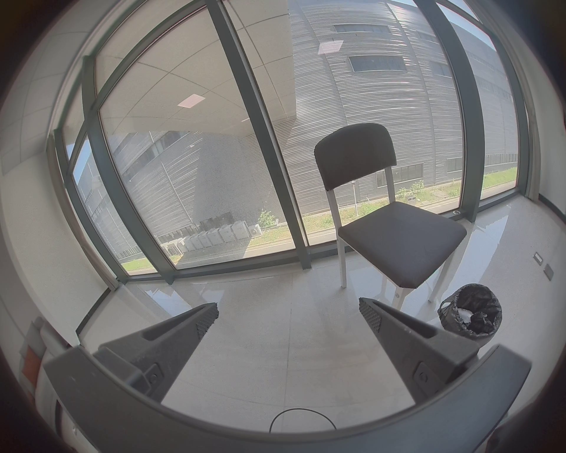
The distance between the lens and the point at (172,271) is 1.378 m.
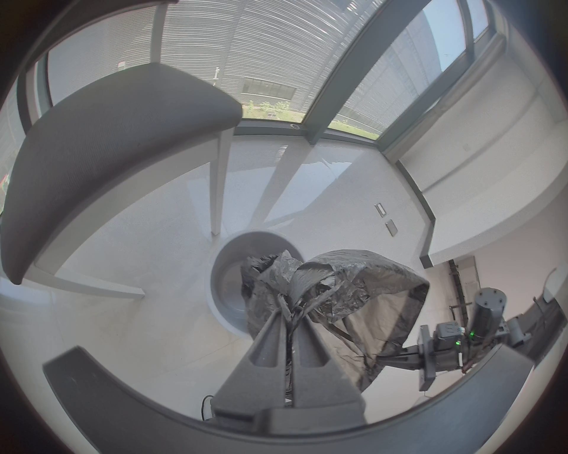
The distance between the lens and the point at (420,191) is 1.780 m.
